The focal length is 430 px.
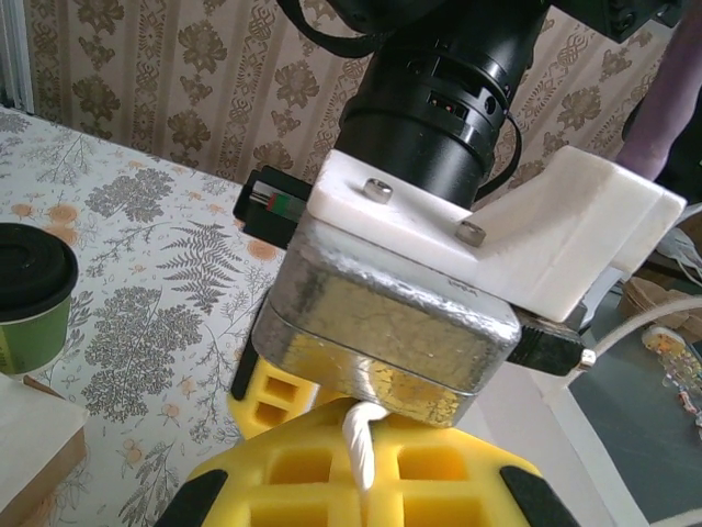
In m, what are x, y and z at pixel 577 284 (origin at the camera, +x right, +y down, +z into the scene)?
(0.039, 0.004, 0.074)

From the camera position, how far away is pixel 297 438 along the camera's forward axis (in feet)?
0.241

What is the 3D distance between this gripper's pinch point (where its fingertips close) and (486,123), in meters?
0.110

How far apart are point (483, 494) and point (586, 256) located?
0.139 ft

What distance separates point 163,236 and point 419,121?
0.481m

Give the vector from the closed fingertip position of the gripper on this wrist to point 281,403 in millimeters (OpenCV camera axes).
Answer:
(-26, 12, 50)

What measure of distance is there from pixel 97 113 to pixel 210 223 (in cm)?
29.4

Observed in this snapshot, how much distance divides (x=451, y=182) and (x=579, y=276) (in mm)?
76

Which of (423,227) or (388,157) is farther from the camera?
(388,157)

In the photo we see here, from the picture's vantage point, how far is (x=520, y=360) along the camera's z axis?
0.242 ft

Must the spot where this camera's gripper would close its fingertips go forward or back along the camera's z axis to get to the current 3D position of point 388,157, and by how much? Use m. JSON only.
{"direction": "forward", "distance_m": 0.046}

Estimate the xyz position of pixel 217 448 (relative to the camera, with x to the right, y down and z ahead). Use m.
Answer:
(-0.125, 0.168, 0.388)

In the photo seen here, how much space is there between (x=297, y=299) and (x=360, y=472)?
27mm

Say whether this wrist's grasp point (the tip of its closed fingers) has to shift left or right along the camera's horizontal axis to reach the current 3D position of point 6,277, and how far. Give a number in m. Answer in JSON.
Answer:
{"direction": "left", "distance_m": 0.246}

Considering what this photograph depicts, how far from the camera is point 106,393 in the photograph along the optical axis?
1.261ft

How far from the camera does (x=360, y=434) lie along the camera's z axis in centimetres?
6.8

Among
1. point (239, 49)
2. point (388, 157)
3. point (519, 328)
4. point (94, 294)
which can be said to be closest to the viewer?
point (519, 328)

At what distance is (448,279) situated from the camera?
7.1 cm

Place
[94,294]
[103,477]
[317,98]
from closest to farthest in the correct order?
[103,477] < [94,294] < [317,98]

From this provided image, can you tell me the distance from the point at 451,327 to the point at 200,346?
43.4 cm

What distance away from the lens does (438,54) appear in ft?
0.459

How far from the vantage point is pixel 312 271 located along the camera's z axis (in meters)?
0.065

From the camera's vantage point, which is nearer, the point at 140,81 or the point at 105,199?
the point at 105,199

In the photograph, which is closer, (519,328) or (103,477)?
(519,328)

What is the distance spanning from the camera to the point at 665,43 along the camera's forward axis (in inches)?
23.75

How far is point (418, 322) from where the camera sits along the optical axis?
66 millimetres

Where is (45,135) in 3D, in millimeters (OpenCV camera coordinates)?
(-429, -178, 587)
